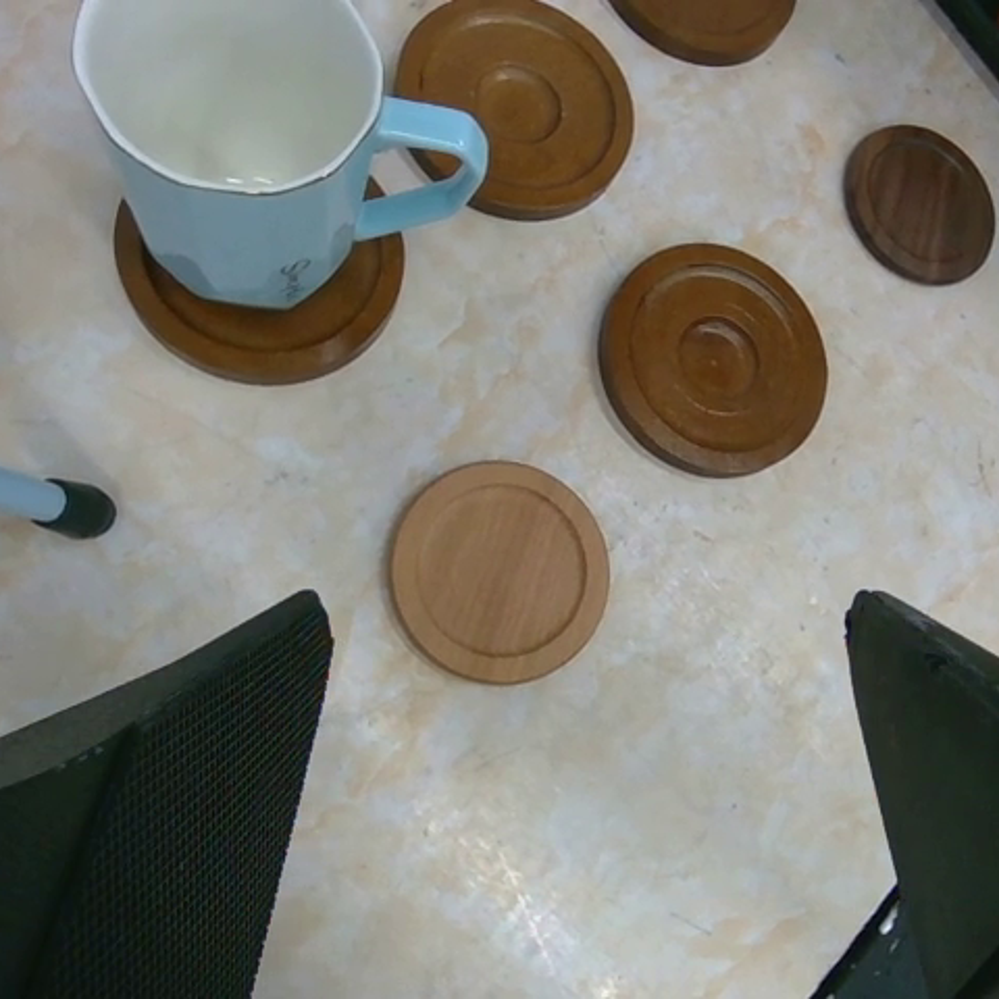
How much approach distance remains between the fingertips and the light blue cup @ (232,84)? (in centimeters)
That'd be 22.6 cm.
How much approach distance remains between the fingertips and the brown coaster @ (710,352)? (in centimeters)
That'd be 23.6 cm.
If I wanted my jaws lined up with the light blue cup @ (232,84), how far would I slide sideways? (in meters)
Probably 0.123 m left.
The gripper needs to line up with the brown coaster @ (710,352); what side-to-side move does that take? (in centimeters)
5.6 cm right.
